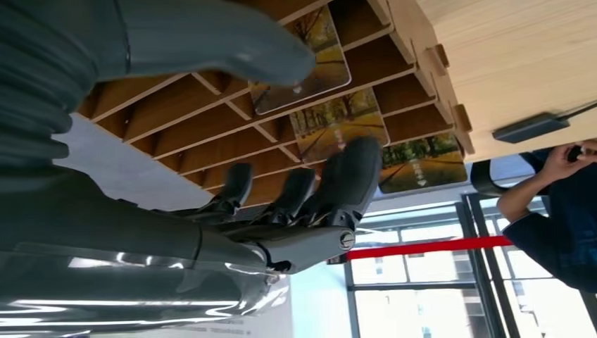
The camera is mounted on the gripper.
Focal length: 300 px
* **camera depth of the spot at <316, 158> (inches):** 8.0
